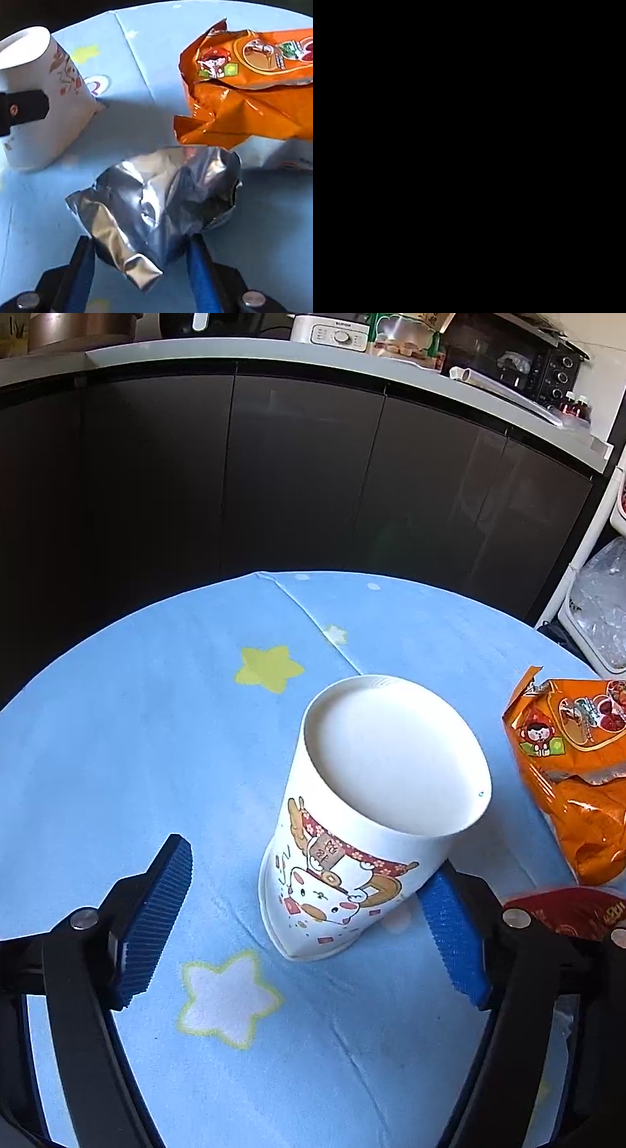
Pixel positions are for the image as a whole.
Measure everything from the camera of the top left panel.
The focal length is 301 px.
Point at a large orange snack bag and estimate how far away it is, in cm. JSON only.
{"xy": [307, 97], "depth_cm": 13.8}
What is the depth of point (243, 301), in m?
0.074
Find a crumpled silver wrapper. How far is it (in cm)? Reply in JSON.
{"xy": [161, 204], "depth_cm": 10.7}
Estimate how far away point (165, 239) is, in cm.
10.5
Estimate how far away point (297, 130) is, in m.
0.123
